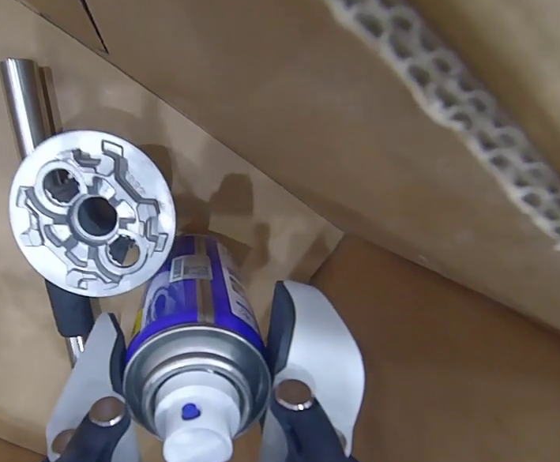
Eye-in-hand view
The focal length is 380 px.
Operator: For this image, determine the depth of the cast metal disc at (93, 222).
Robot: 139 mm or so.
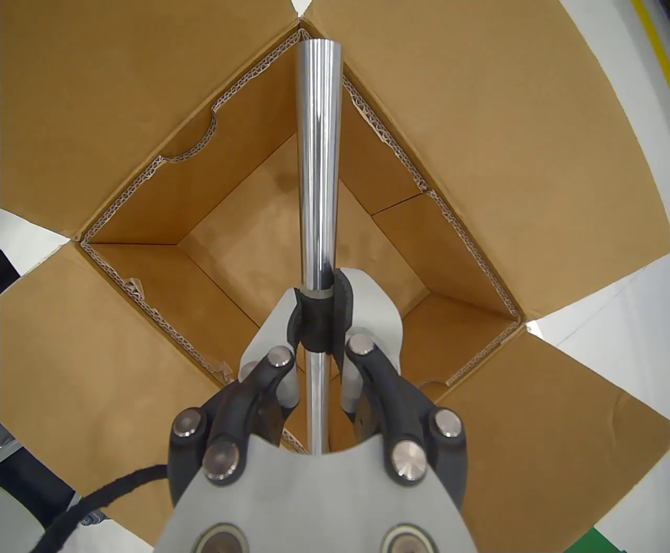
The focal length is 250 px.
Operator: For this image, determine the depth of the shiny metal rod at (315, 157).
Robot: 97 mm or so.
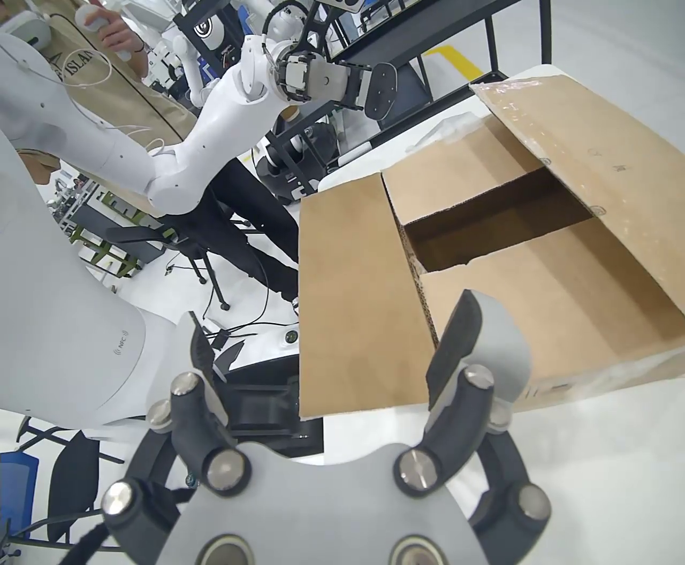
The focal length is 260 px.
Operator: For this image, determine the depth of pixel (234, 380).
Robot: 927 mm or so.
